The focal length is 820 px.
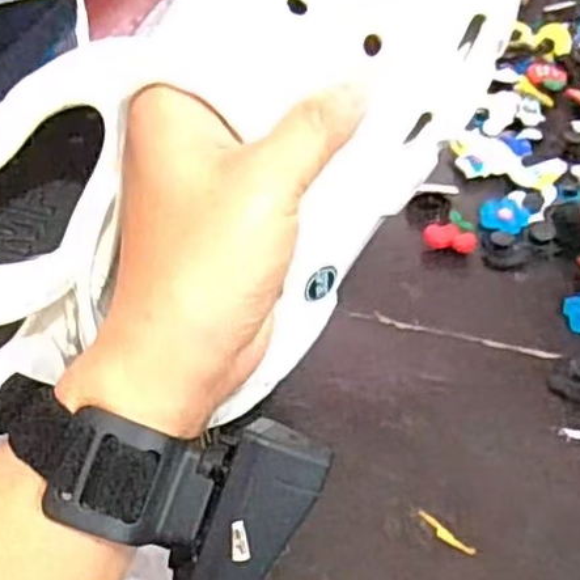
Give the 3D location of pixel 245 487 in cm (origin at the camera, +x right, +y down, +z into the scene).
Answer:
(-1.4, 6.3, 25.7)

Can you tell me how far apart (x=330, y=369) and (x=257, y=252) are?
0.520ft

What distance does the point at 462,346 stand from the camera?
0.41 metres

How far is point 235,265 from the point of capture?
0.807 ft

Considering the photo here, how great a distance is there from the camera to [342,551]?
330mm

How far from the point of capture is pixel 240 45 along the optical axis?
0.906ft

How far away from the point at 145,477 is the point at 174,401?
2.4 centimetres

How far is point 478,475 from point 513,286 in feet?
0.41

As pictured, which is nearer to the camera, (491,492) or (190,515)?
(190,515)

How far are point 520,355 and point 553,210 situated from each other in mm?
101

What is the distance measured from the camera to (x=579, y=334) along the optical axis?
422 millimetres

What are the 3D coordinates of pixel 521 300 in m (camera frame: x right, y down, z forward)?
(0.114, 0.007, 0.441)

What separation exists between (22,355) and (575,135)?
0.37 meters

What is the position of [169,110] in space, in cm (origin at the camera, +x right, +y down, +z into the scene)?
(-3.8, -5.5, 25.6)

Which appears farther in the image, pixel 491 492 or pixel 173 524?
pixel 491 492

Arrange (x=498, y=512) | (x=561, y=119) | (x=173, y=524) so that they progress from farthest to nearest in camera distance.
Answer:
1. (x=561, y=119)
2. (x=498, y=512)
3. (x=173, y=524)

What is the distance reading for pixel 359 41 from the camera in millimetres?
289

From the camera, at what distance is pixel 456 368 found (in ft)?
1.33

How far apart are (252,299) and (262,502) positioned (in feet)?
0.21

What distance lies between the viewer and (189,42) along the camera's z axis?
27.6 cm

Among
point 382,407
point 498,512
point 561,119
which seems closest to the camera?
point 498,512

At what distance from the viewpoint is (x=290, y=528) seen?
26.1cm

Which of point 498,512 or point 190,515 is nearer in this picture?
point 190,515
